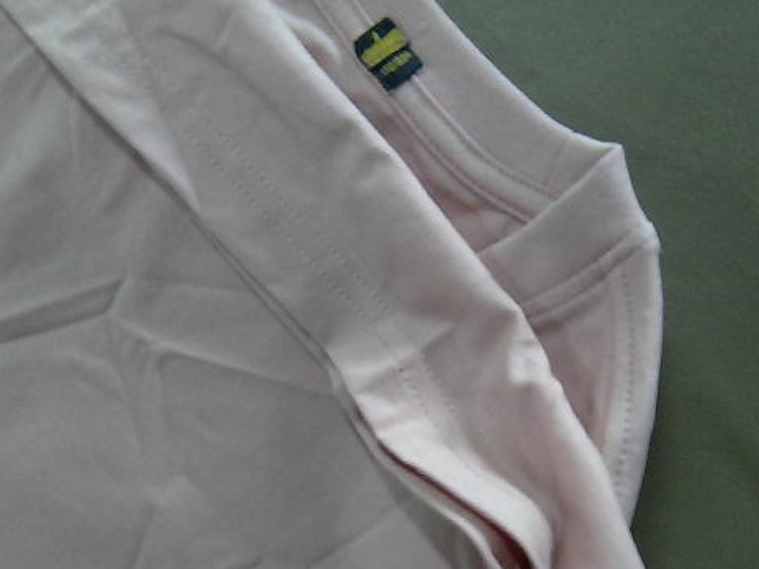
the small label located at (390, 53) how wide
1.2 cm
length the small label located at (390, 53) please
1.7 cm
